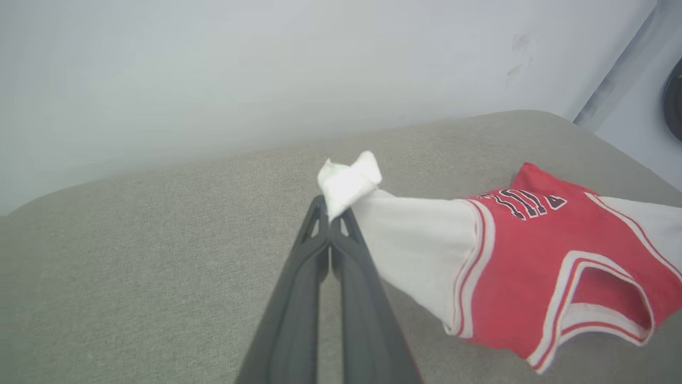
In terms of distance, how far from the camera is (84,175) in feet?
1.790

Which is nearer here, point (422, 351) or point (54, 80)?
point (422, 351)

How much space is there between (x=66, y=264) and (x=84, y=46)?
35.8 centimetres

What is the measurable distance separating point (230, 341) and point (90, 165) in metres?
0.561

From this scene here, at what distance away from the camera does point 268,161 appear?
423 mm

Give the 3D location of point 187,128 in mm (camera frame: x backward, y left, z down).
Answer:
(-553, 327, -118)

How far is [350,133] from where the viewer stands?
2.289 feet

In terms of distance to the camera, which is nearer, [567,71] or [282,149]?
[282,149]

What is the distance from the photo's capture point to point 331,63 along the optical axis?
559 millimetres

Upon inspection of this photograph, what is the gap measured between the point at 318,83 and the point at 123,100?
15.03 inches

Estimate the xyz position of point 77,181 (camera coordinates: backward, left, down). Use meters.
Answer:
(-0.547, 0.576, -0.005)

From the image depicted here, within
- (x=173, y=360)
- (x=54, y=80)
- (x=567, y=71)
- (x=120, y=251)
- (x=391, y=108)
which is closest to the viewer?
(x=173, y=360)

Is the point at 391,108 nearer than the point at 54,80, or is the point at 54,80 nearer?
the point at 54,80

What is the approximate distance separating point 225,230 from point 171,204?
9.8cm

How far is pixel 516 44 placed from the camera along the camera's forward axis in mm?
681

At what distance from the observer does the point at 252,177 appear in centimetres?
38.8

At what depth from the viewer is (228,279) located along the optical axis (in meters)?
0.269

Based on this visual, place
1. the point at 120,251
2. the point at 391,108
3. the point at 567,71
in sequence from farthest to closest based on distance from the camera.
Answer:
the point at 567,71, the point at 391,108, the point at 120,251

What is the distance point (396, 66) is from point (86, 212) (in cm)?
63.6

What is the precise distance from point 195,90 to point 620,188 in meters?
0.780

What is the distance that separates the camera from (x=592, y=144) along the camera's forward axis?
19.66 inches

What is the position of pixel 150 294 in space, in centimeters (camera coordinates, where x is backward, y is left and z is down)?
(-25.7, 19.2, 11.2)

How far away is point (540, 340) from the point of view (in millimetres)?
161
